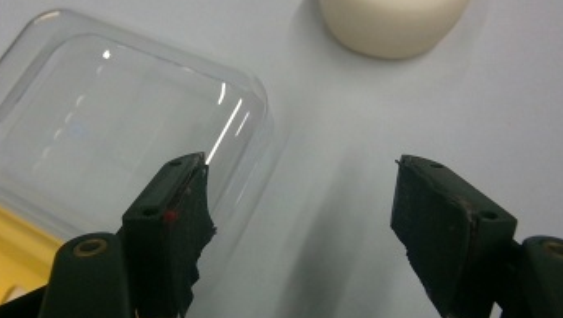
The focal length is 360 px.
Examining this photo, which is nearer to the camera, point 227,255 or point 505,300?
point 505,300

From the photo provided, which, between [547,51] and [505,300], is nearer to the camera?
[505,300]

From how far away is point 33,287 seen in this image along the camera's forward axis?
14.1cm

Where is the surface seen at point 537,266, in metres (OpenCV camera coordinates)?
(0.044, 0.019, 0.062)

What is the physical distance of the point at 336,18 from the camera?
0.159m

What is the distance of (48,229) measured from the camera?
155 mm

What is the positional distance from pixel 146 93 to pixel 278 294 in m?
0.117

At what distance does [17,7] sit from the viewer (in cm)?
20.8

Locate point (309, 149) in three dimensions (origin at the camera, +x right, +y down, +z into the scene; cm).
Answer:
(1.2, -0.4, 16.3)

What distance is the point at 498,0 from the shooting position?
0.597 ft

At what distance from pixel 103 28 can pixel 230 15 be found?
73mm

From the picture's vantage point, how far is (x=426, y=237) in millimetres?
84

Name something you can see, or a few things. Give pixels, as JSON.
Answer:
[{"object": "clear plastic lid", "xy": [111, 128]}]

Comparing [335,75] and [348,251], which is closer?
[348,251]

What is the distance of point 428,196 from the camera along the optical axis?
85mm

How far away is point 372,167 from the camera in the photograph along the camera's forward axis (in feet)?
0.517

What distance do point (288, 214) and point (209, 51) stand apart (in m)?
0.095

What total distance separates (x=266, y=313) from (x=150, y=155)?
89mm
